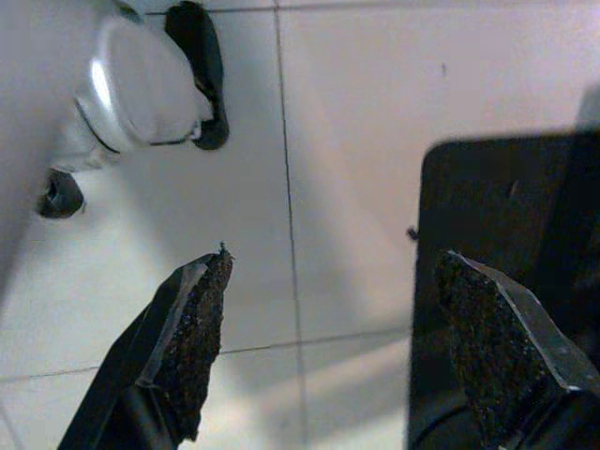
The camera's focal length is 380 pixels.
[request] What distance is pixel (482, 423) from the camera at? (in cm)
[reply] about 8.1 cm
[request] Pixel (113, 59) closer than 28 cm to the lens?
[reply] yes
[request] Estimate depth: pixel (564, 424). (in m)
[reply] about 0.066 m
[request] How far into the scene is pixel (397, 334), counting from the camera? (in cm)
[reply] about 76.1 cm
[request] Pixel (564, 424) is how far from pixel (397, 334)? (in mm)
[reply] about 737 mm
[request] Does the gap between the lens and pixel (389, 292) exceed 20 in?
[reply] yes
